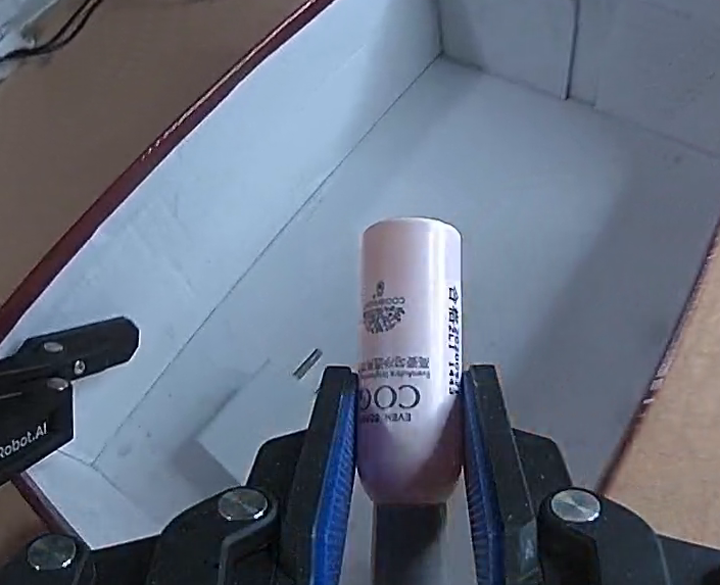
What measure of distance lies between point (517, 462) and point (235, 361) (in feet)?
0.688

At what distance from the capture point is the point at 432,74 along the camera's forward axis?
356 millimetres

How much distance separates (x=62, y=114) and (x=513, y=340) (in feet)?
1.134

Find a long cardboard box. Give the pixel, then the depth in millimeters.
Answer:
(508, 127), 326 millimeters

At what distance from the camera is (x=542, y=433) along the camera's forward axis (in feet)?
0.805

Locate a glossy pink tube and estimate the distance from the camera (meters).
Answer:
(411, 361), 0.116 meters

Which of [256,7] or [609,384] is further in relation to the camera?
[256,7]

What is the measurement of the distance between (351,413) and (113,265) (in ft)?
0.496

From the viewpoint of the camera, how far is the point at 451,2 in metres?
0.320

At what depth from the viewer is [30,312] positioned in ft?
0.653

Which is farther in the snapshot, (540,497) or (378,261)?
(378,261)

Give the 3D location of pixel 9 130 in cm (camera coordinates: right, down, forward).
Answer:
(-26.7, -11.4, 41.2)

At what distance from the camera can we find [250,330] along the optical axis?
0.293m

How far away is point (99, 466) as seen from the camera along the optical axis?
268 mm

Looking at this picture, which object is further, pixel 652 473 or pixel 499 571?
pixel 652 473

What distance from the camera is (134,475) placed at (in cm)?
26.5

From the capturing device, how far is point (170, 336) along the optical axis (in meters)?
0.280

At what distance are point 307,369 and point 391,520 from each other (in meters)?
0.168

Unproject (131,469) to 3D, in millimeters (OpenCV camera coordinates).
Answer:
(-104, 82, 266)
